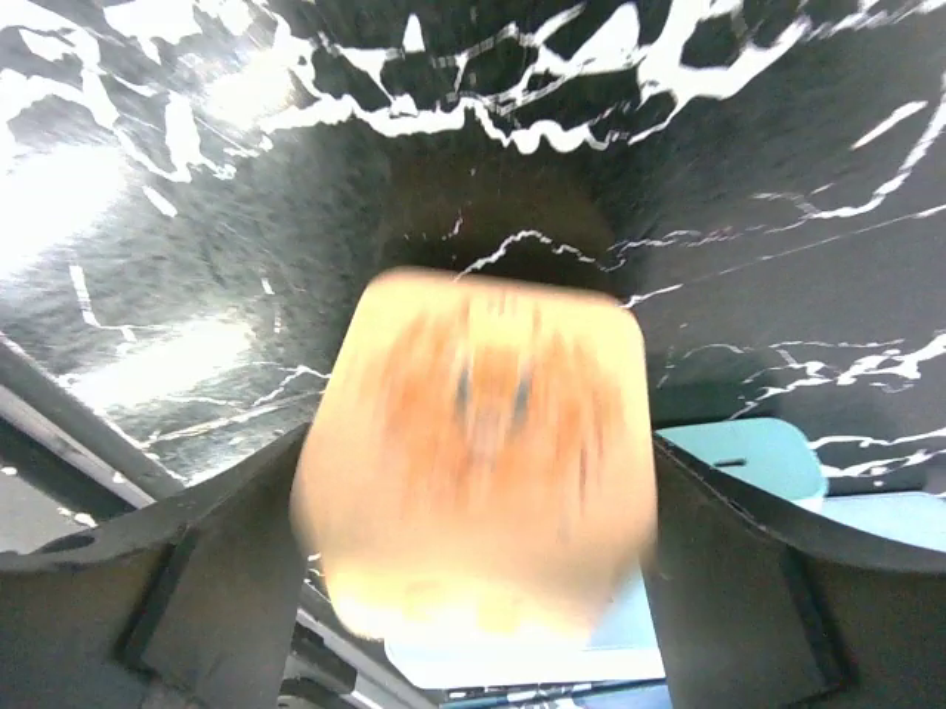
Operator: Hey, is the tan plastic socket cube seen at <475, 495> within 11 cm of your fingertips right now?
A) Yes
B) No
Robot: A
